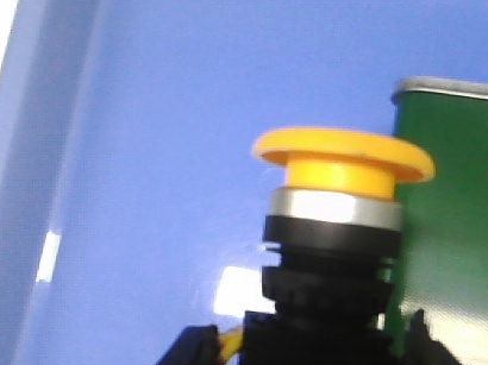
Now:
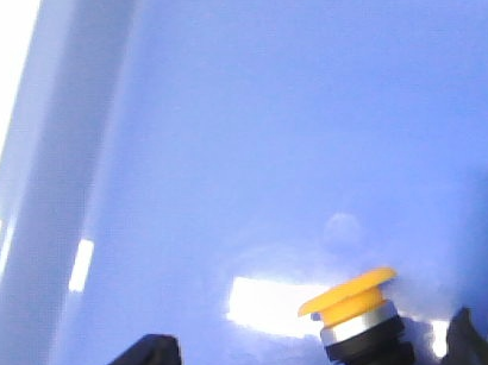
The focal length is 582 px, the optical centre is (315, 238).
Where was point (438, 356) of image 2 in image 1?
hidden
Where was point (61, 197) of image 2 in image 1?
[31, 191]
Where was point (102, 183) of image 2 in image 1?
[67, 178]
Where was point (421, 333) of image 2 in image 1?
hidden
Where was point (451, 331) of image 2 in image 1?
on the gripper
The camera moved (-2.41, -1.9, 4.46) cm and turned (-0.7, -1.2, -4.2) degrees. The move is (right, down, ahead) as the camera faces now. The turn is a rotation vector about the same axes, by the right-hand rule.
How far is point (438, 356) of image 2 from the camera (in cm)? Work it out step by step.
Match in image 1: hidden, so can't triangulate
Estimated depth: about 22.3 cm
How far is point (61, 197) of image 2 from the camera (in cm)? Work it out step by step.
Match in image 1: (31, 191)
Lens distortion: small
With the camera's turn undone = (31, 191) rotated by (0.7, 1.2, 4.2) degrees = (50, 164)
Disparity in y = 164 - 197 = -33 px
Pixels from centre = 164 - 238 = -74 px
Depth = (focal length * move down - pixels from centre * move ahead) / disparity = (582 * (-1.9) - (-74) * 4.46) / (-33) = (-1105.8 - (-330.04)) / (-33) = -775.76 / (-33) = 23.5 cm
